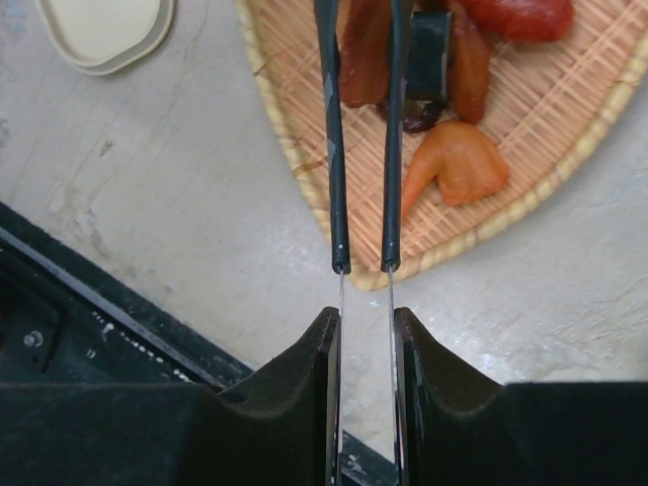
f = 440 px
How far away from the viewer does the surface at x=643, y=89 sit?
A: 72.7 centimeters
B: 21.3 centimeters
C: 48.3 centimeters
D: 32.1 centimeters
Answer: B
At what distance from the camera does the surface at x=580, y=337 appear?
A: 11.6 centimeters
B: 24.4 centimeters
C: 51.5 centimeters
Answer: B
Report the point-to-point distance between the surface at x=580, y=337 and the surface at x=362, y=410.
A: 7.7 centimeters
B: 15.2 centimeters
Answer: B
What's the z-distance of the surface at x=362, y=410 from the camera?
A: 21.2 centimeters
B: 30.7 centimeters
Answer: B
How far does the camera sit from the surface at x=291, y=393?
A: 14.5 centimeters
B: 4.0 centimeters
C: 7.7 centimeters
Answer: C
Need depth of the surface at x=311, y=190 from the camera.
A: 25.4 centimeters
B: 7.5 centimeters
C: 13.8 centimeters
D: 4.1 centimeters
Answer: A
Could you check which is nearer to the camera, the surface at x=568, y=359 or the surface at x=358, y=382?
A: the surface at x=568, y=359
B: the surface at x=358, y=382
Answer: A
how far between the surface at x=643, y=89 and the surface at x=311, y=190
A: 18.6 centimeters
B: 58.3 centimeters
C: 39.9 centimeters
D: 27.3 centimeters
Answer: A
